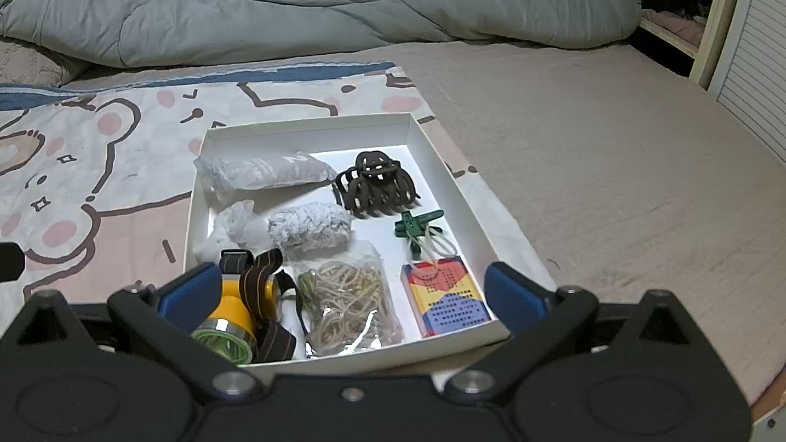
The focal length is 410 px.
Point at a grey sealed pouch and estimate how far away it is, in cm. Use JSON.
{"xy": [260, 171], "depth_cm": 43.2}
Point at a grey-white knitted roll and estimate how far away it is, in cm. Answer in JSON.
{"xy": [310, 226], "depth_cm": 37.5}
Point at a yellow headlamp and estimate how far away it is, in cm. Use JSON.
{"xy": [239, 305], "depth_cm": 29.0}
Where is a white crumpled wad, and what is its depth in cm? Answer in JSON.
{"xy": [236, 226], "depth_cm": 37.6}
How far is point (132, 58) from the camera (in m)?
0.728
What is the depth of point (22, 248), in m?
0.352
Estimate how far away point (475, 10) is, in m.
0.870
